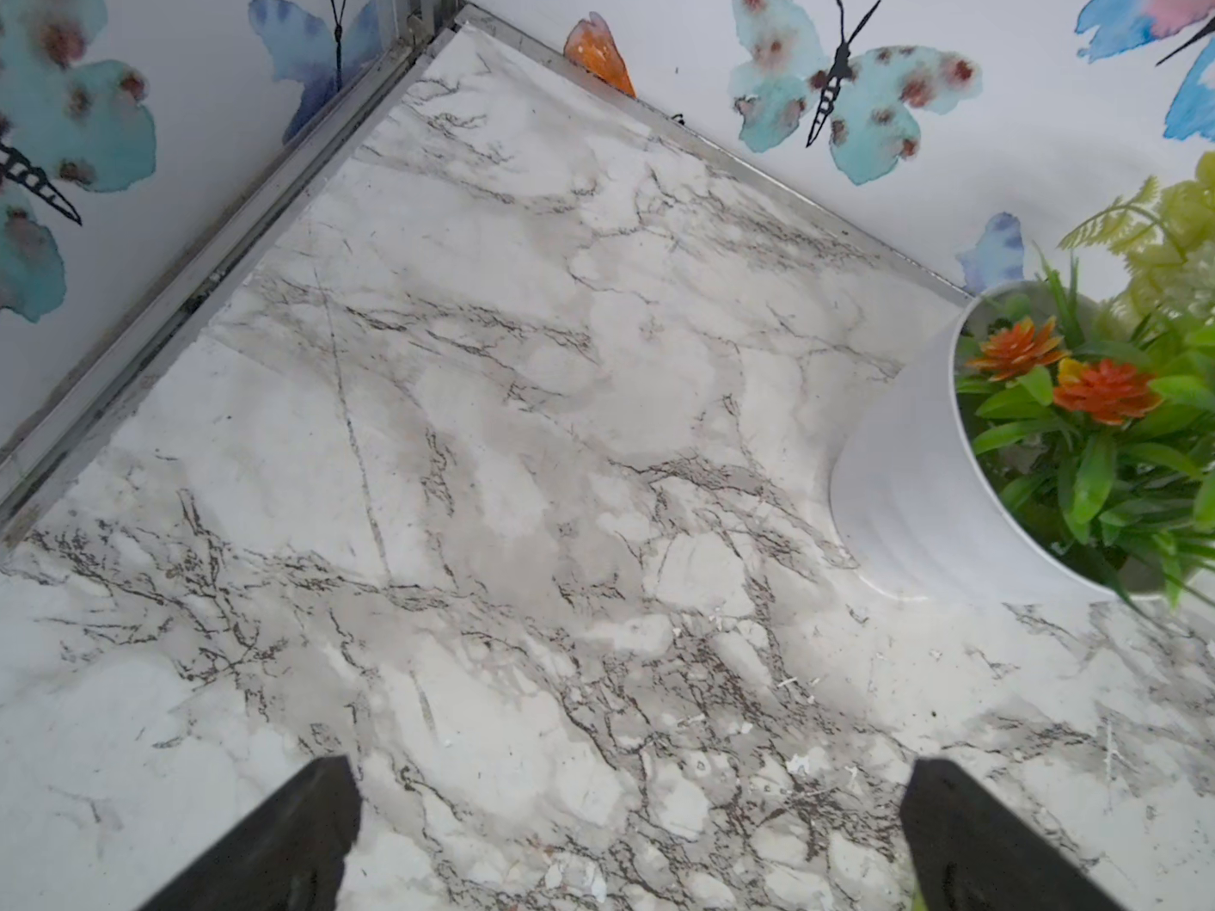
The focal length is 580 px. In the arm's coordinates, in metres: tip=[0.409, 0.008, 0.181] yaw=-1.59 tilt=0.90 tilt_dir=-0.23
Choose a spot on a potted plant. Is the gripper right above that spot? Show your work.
Potted plant: pixel (1091, 453)
Spot straight below the gripper: (525, 743)
Offset right in the picture ≈ 0.165 m
Offset up in the picture ≈ 0.083 m
Picture right, in the arm's axes = (cos(yaw), sin(yaw)) = (cos(-1.59), sin(-1.59)) = (-0.019, -1.000)
Picture up, in the arm's axes = (-sin(yaw), cos(yaw)) = (1.000, -0.019)
Move = offset right × picture right + offset up × picture up = 0.165 × (-0.019, -1.000) + 0.083 × (1.000, -0.019) = (0.080, -0.167) m
New position = tip + move = (0.409, 0.008) + (0.080, -0.167) = (0.489, -0.159) m
Distance to move = √(0.080² + (-0.167)²) = 0.185 m
Lined up (within 0.02 m)? 0.185 ≥ 0.02, so no
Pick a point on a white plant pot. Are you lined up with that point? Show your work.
White plant pot: pixel (924, 525)
Spot straight below the gripper: (525, 743)
Offset right in the picture ≈ 0.154 m
Offset up in the picture ≈ 0.079 m
Picture right, in the arm's axes = (cos(yaw), sin(yaw)) = (cos(-1.59), sin(-1.59)) = (-0.019, -1.000)
Picture up, in the arm's axes = (-sin(yaw), cos(yaw)) = (1.000, -0.019)
Move = offset right × picture right + offset up × picture up = 0.154 × (-0.019, -1.000) + 0.079 × (1.000, -0.019) = (0.076, -0.156) m
New position = tip + move = (0.409, 0.008) + (0.076, -0.156) = (0.485, -0.148) m
Distance to move = √(0.076² + (-0.156)²) = 0.174 m
Lined up (within 0.02 m)? 0.174 ≥ 0.02, so no
